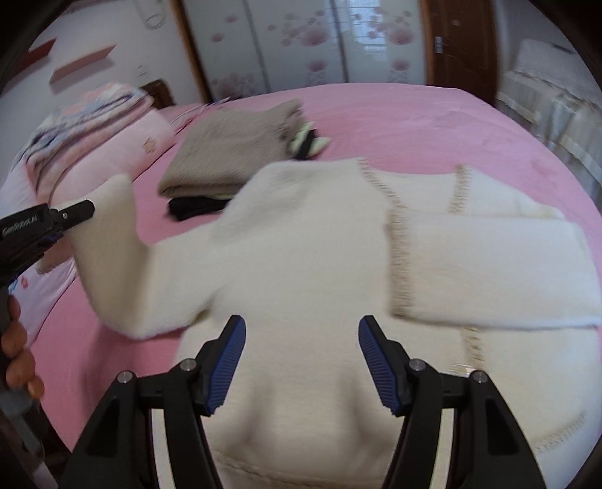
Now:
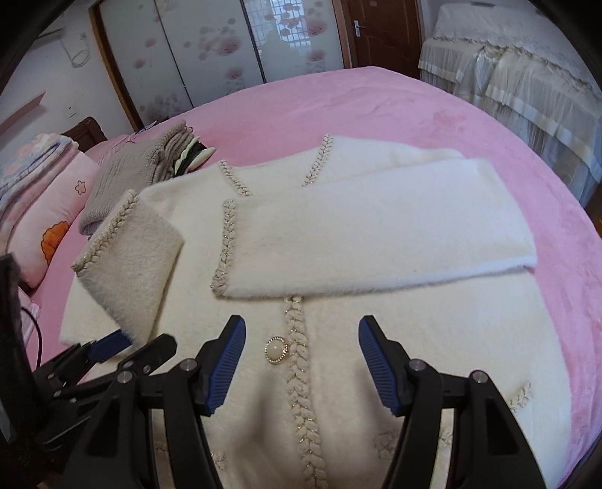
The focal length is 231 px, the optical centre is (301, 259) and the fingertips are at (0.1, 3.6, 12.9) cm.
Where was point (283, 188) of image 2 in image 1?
[435, 209]
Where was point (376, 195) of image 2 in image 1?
[514, 240]
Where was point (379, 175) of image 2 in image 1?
[512, 220]
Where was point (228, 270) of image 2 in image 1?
[411, 289]
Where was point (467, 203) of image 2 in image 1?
[570, 264]
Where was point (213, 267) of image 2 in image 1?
[381, 280]
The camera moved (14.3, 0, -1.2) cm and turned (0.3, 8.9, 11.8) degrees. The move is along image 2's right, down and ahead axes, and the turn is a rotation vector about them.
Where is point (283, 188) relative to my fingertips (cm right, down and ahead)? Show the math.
Match in image 1: (435, 209)
Lens distortion: too large to triangulate
Depth by eye ≈ 30.3 cm
Right of the camera ≈ -2.4 cm
Down from the camera ≈ -9.6 cm
From the fingertips = (right, down, depth) - fingertips = (-2.4, -9.6, 30.3) - (0.1, 3.6, 12.9) = (-2.5, -13.2, 17.4) cm
Would closing now pinch that exact spot? no
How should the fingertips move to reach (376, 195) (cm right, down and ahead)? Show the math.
Match in image 1: (514, 240)
Lens distortion: too large to triangulate
Depth by eye ≈ 25.4 cm
Right of the camera ≈ 8.8 cm
Down from the camera ≈ -7.5 cm
From the fingertips = (right, down, depth) - fingertips = (8.8, -7.5, 25.4) - (0.1, 3.6, 12.9) = (8.7, -11.1, 12.5) cm
Would closing now pinch that exact spot? no
